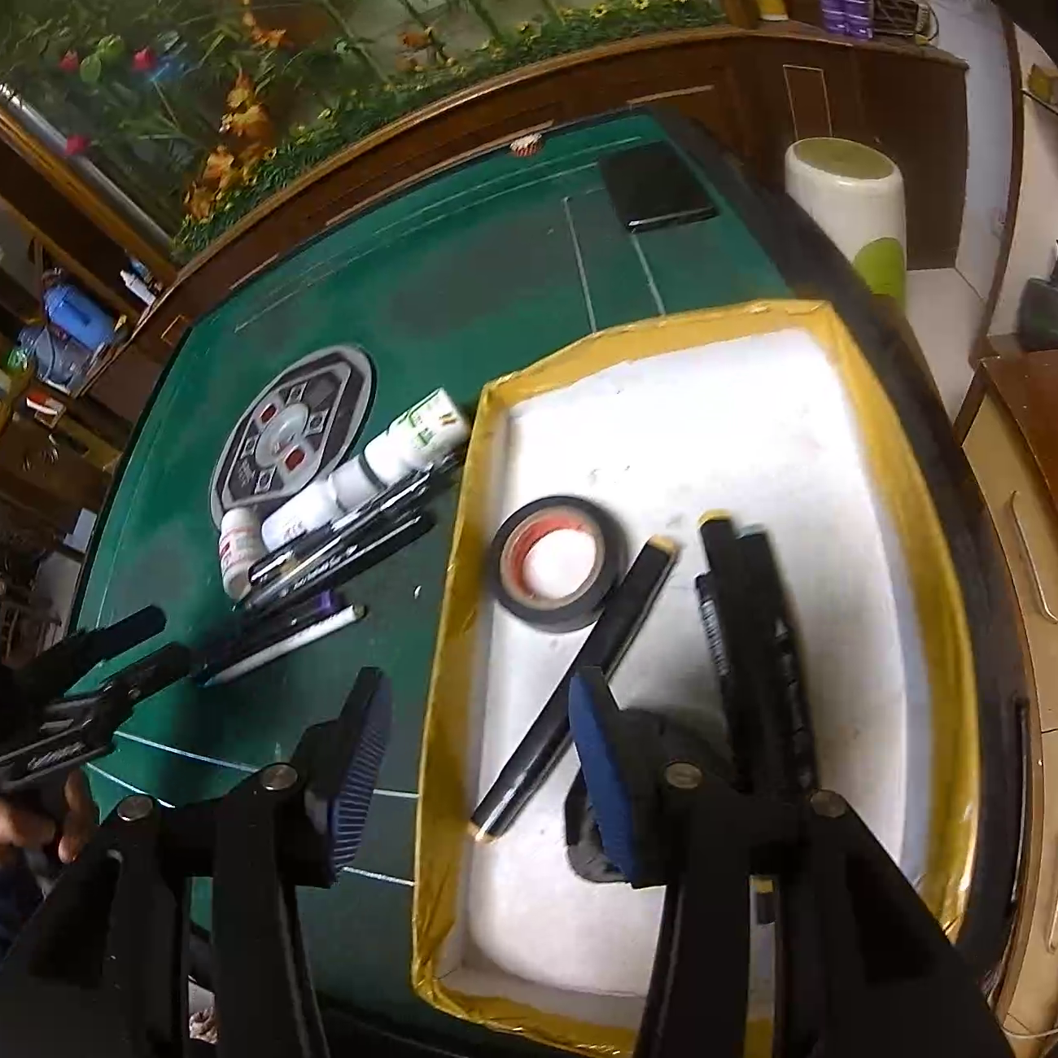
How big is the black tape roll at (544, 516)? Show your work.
Real size ~ 5.9 cm
Opposite edges: (521, 618), (589, 501)
Size in pixels = sqrt((589 - 521)**2 + (618 - 501)**2) = 135 px
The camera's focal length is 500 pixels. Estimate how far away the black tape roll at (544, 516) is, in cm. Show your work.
Depth = focal length * real size / size in pixels = 500 * 5.9 / 135 = 21.9 cm
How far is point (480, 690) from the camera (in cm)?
21.1
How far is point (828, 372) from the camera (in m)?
0.18
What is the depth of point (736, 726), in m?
0.15
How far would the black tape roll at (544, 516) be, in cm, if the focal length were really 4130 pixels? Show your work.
Depth = focal length * real size / size in pixels = 4130 * 5.9 / 135 = 180.5 cm
